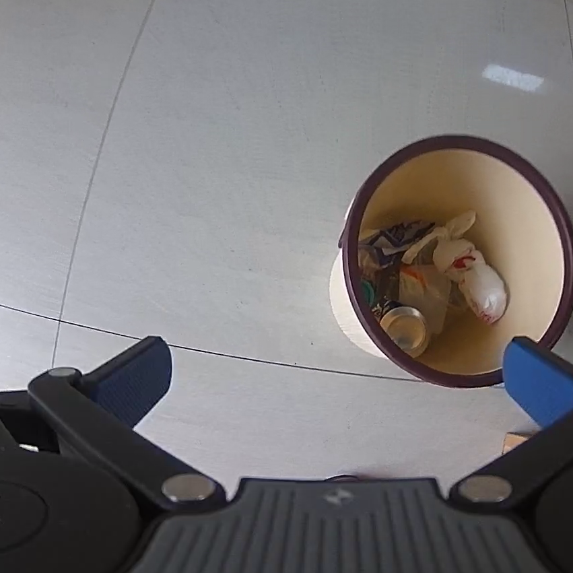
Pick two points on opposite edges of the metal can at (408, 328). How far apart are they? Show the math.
Real span ≈ 7.6 cm
Edge pixels: (382, 302), (426, 346)
Span in the image = √((426 − 382)² + (346 − 302)²) = 62 px
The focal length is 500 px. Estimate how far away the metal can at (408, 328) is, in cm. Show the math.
Distance from the camera = focal length × real span / span in the image = 500 × 7.6 / 62 = 61.3 cm
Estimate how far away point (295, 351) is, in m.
0.663
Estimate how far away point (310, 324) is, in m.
0.675
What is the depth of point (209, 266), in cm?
67.2
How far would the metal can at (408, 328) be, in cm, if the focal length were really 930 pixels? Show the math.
Distance from the camera = focal length × real span / span in the image = 930 × 7.6 / 62 = 114.0 cm
